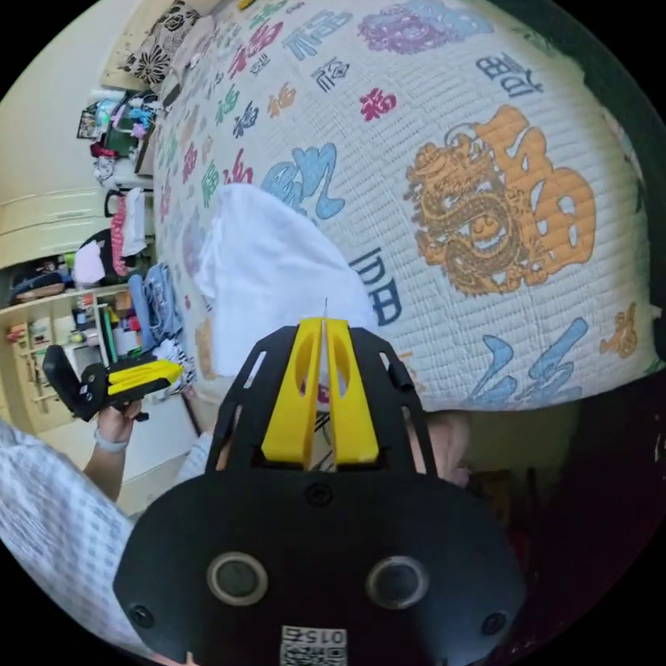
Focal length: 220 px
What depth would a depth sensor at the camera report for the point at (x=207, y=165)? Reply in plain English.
The point at (x=207, y=165) appears at a camera distance of 35.4 centimeters.
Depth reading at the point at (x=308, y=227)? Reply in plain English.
The camera sees the point at (x=308, y=227) at a depth of 23.6 centimeters.
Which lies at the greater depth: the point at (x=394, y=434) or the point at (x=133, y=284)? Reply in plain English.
When the point at (x=394, y=434) and the point at (x=133, y=284) are compared by camera distance, the farther is the point at (x=133, y=284).
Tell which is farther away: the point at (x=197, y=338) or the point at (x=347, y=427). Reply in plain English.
Of the point at (x=197, y=338) and the point at (x=347, y=427), the more remote from the camera is the point at (x=197, y=338).
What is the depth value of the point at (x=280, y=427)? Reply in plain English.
The z-distance from the camera to the point at (x=280, y=427) is 6.6 centimeters.
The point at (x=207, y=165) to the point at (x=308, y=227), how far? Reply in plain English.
Straight-line distance, the point at (x=207, y=165) to the point at (x=308, y=227): 37.0 centimeters.
